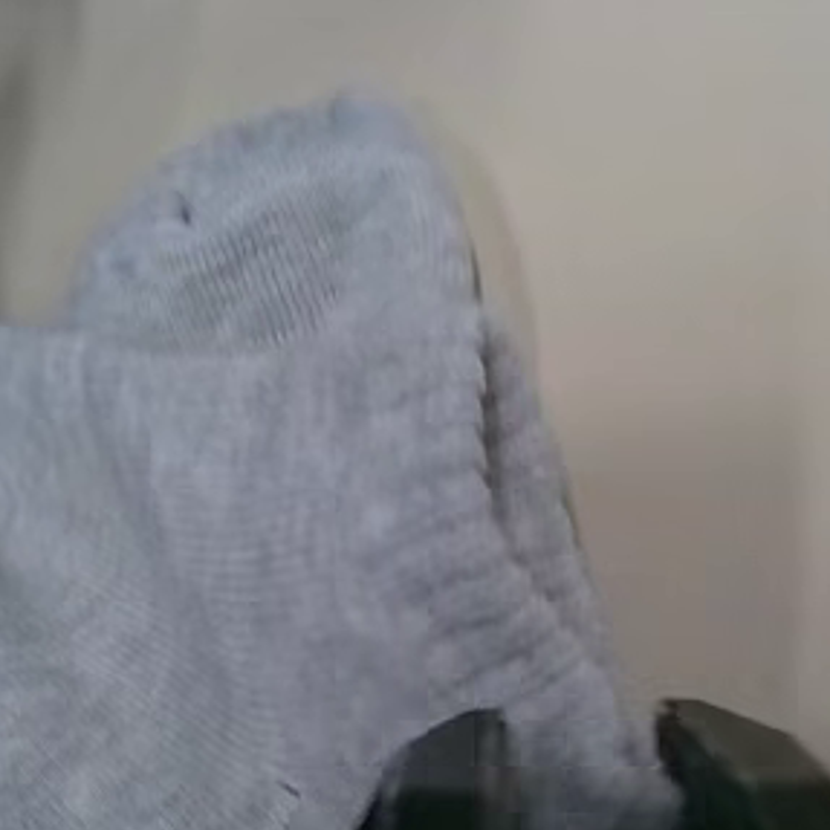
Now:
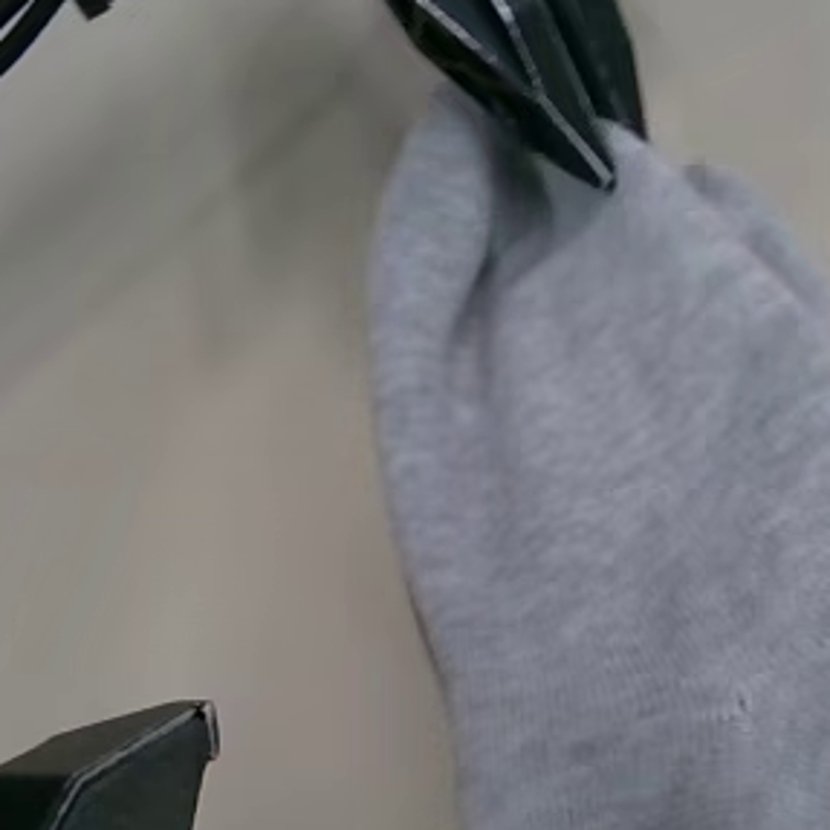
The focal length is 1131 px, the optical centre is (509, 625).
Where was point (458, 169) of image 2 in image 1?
moved
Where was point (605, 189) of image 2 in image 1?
moved
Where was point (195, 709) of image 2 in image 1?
on the gripper
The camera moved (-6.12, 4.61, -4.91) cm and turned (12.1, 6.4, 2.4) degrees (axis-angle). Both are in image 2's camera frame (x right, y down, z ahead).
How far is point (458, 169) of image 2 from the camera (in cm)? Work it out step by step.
In image 1: it moved, so can't triangulate
Estimated depth ≈ 20.1 cm
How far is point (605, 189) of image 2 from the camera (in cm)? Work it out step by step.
In image 1: it moved, so can't triangulate
Estimated depth ≈ 19.1 cm
